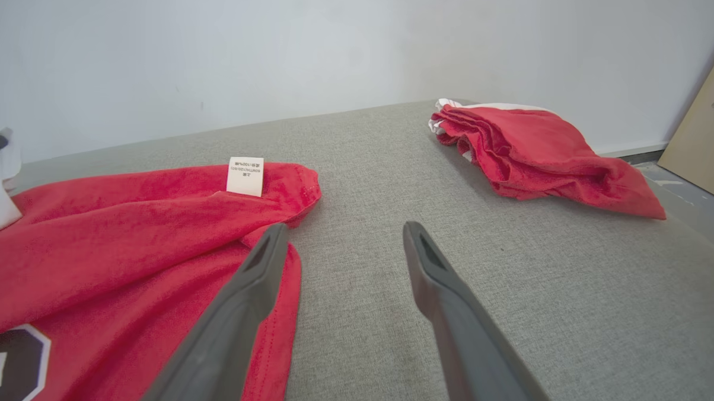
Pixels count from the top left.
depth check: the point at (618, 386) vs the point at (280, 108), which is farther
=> the point at (280, 108)
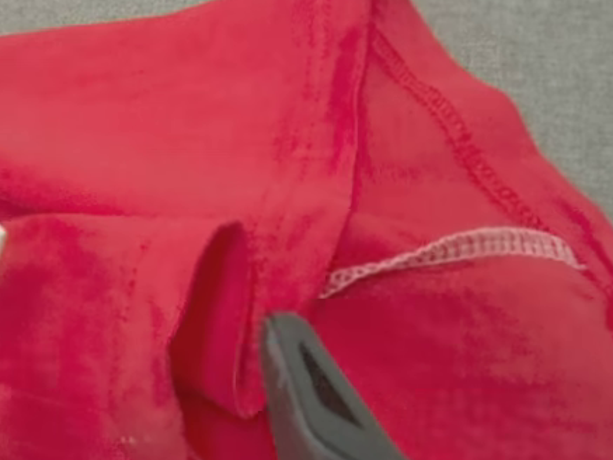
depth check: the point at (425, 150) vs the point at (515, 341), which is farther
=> the point at (425, 150)
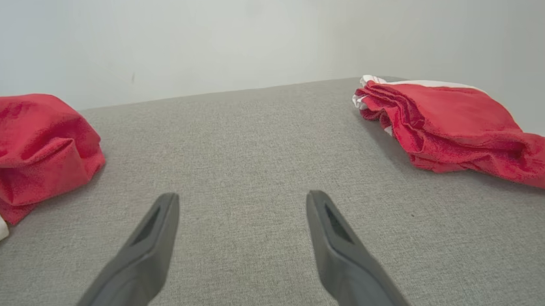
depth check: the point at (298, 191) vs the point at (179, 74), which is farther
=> the point at (179, 74)
